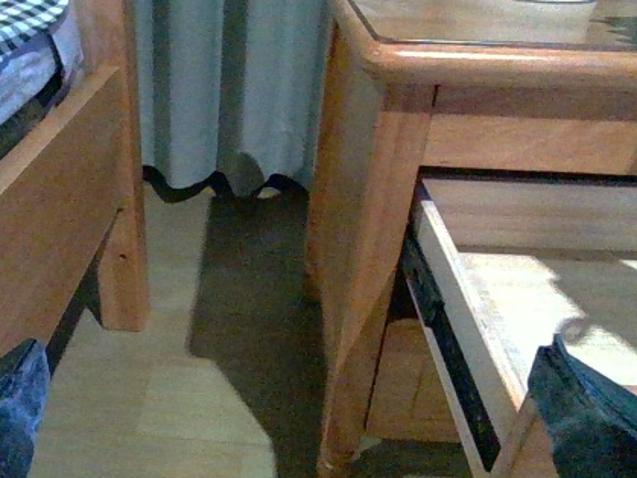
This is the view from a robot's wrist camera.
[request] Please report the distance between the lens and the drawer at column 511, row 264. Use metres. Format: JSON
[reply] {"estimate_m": 0.432}
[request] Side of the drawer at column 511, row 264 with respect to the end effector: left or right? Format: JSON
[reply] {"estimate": "right"}
